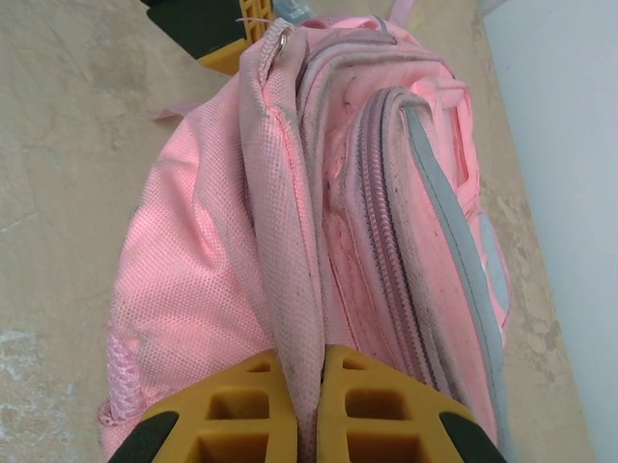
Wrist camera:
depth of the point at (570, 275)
53.6 cm, roughly.
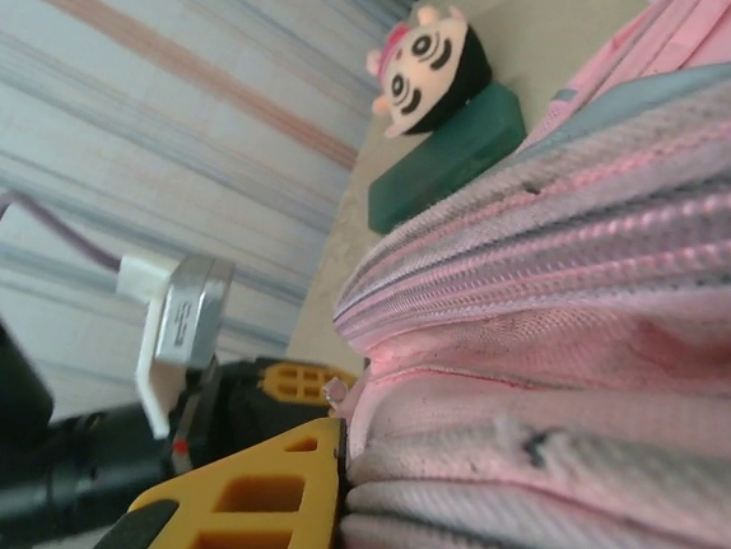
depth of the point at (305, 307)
68.2 cm, roughly.
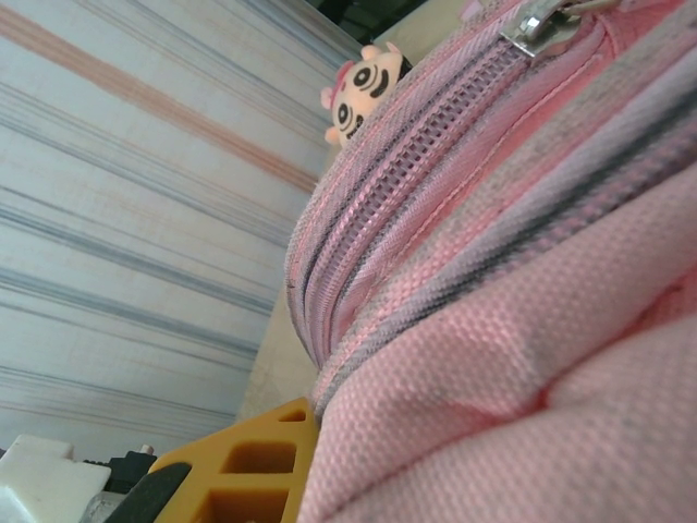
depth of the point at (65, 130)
56.5 cm, roughly.
